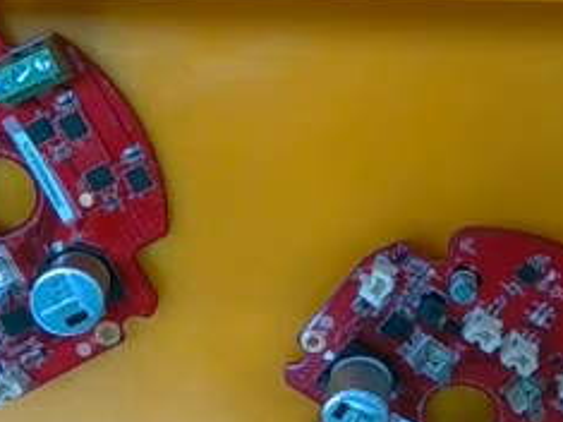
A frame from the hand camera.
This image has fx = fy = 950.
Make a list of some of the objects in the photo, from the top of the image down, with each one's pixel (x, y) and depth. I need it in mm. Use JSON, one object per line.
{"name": "silver metal device", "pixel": [463, 288], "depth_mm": 220}
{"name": "silver metal device", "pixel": [68, 298], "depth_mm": 210}

